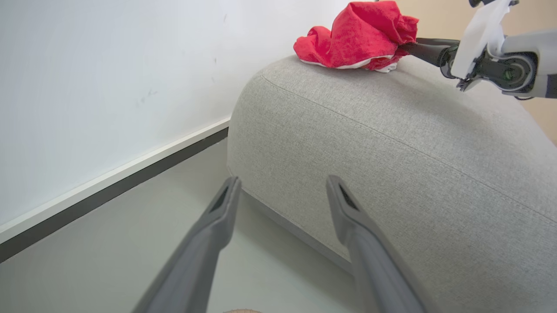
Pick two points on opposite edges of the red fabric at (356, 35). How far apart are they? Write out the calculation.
True span ≈ 16.2 cm
Edge pixels: (307, 35), (416, 35)
Span in pixels = 416 - 307 = 109 px
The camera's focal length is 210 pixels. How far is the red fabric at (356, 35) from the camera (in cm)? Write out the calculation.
Distance = focal length · true span / span in pixels = 210 · 16.2 / 109 = 31.2 cm
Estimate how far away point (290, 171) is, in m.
0.338
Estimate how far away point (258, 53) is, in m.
0.661
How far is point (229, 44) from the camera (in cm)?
54.5
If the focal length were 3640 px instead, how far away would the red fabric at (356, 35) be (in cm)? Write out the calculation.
Distance = focal length · true span / span in pixels = 3640 · 16.2 / 109 = 541.0 cm
